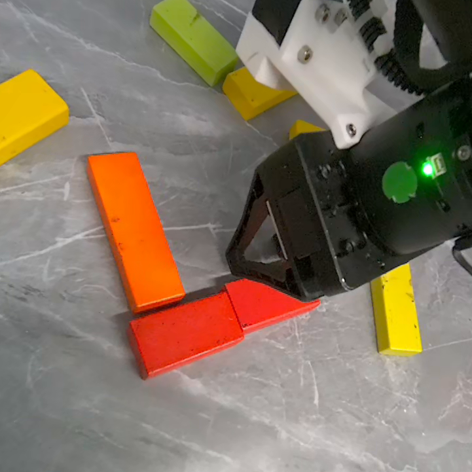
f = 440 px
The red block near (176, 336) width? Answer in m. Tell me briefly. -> The red block near (176, 336) is approximately 0.030 metres in width.
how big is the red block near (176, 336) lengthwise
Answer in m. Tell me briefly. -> The actual length of the red block near (176, 336) is close to 0.060 metres.
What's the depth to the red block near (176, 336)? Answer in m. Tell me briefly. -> From the viewpoint of this photo, the red block near (176, 336) is 0.240 metres away.
